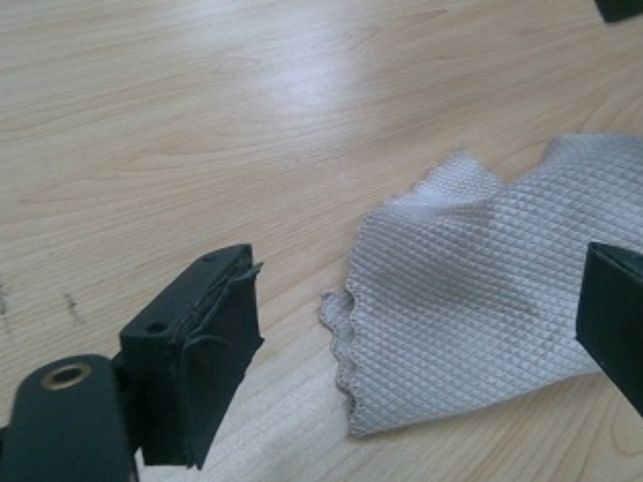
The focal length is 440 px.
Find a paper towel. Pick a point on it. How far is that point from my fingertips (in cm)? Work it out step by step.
Where the fingertips would meet: pixel (408, 273), depth ≈ 11.4 cm
Paper towel: pixel (507, 295), depth ≈ 15.8 cm
Forward = object depth − fingertip depth = 15.8 − 11.4 = 4.4 cm
Right of the fingertips ≈ 3.9 cm
Down from the fingertips ≈ 1.1 cm
Total distance = √(forward² + right² + down²) = √(4.4² + 3.9² + 1.1²) = 6.0 cm
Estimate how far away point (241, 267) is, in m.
0.09
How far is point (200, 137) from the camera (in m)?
0.24
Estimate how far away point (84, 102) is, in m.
0.24
